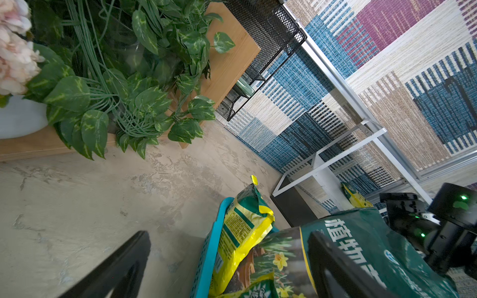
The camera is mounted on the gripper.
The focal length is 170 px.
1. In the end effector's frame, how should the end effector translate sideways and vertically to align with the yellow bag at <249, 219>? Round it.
right by 3cm; down by 12cm
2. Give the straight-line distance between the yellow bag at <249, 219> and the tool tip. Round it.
~17cm
